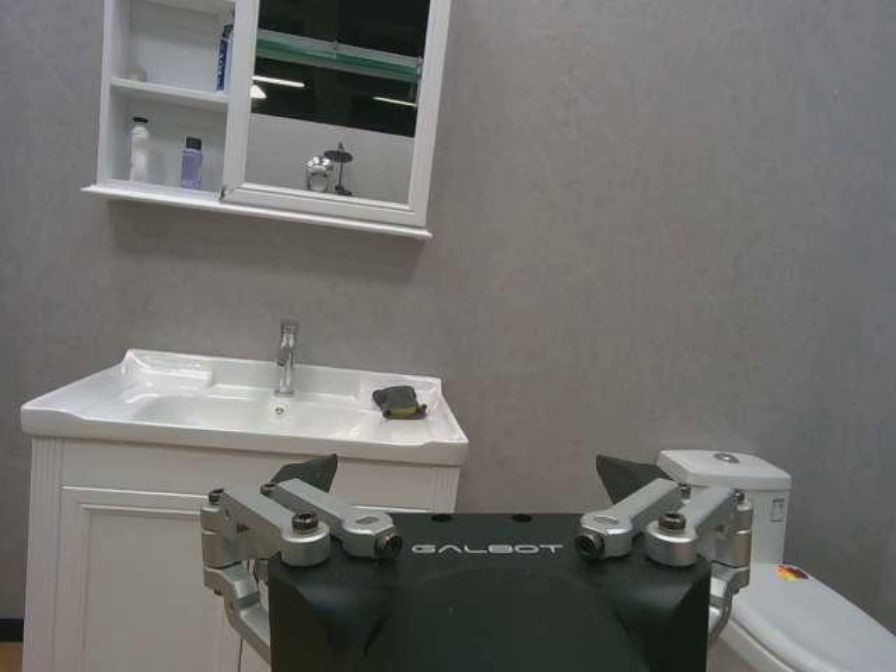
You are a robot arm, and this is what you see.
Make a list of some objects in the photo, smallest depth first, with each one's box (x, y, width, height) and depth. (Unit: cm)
- white vanity cabinet: [22, 350, 444, 322]; 91.8 cm
- white toilet: [657, 451, 239, 221]; 114.6 cm
- white bottle: [129, 116, 21, 66]; 118.0 cm
- white bathroom sink: [21, 350, 447, 115]; 118.9 cm
- purple bottle: [181, 136, 22, 53]; 120.3 cm
- white mirror cabinet: [84, 0, 367, 239]; 122.7 cm
- dark gray cloth: [372, 385, 55, 35]; 124.7 cm
- silver faucet: [274, 321, 24, 75]; 128.3 cm

